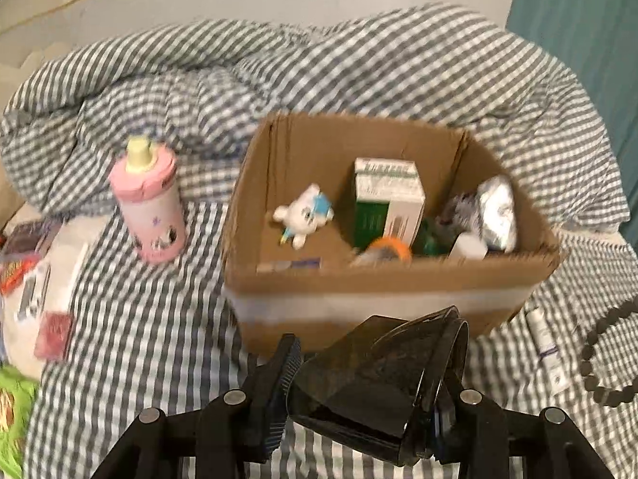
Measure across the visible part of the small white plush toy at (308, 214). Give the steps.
Real size ≈ 6.7 cm
Edge pixels: (283, 231), (328, 201)
Apparent size = √((328 - 283)² + (231 - 201)²) = 54 px
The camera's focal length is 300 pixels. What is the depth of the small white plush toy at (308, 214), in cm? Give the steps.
Depth = focal length × real size / apparent size = 300 × 6.7 / 54 = 37.2 cm
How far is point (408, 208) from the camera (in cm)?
31.9
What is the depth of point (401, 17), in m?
0.273
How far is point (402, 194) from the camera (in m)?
0.313
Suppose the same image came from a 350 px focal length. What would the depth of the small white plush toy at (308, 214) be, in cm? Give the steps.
Depth = focal length × real size / apparent size = 350 × 6.7 / 54 = 43.4 cm
